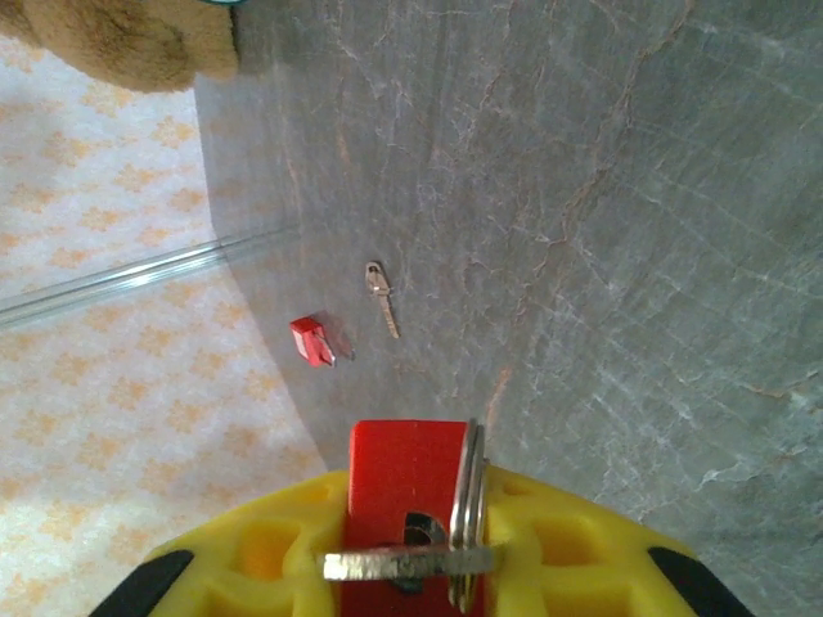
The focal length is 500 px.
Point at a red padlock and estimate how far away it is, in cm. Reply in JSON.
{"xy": [310, 334], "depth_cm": 48.3}
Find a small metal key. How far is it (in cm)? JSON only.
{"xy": [376, 277], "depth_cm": 32.3}
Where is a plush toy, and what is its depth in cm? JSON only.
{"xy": [144, 45], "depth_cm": 36.4}
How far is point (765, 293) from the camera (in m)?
0.125
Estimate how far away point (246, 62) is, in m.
0.408
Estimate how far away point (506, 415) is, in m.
0.253
